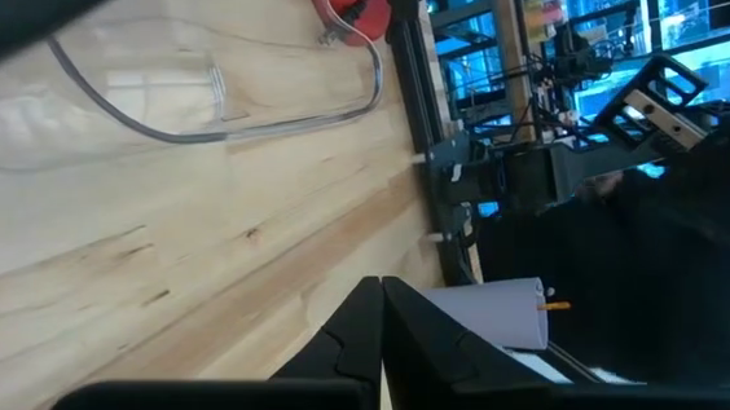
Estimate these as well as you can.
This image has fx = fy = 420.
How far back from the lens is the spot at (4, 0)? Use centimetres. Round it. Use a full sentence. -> The depth of the spot at (4, 0) is 17 cm.
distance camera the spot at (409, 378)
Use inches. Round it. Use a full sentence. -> Measured from the camera, the spot at (409, 378) is 3 in away.
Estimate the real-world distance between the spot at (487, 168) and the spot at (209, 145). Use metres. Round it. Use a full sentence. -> The direct distance between the spot at (487, 168) and the spot at (209, 145) works out to 0.37 m.
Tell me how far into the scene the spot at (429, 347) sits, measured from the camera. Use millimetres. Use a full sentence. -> Looking through the camera, the spot at (429, 347) is about 69 mm away.
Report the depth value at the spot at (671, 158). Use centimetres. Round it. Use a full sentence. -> In this image, the depth of the spot at (671, 158) is roughly 27 cm.
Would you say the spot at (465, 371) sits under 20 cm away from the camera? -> Yes
